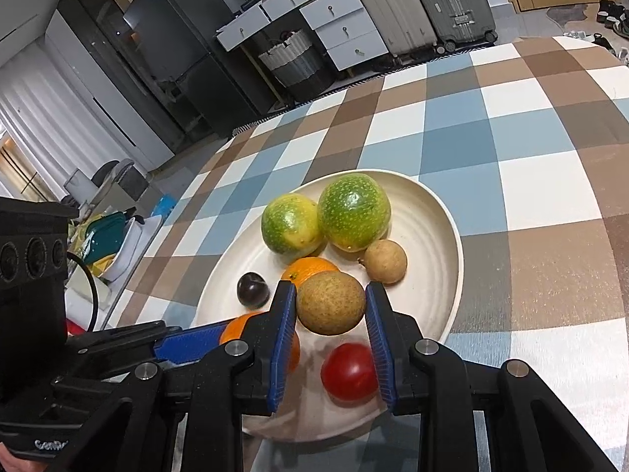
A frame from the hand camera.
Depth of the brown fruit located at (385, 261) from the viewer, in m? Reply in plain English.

The camera is separated from the brown fruit located at (385, 261) by 0.176 m.

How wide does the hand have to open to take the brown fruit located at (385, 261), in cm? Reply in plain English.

The width across the brown fruit located at (385, 261) works out to 2.7 cm.

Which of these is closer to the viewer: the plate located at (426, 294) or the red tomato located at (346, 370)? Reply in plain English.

Of the plate located at (426, 294) and the red tomato located at (346, 370), the camera is closer to the red tomato.

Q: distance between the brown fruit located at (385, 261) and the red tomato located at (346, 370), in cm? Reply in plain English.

Between the brown fruit located at (385, 261) and the red tomato located at (346, 370), the distance is 6.9 cm.

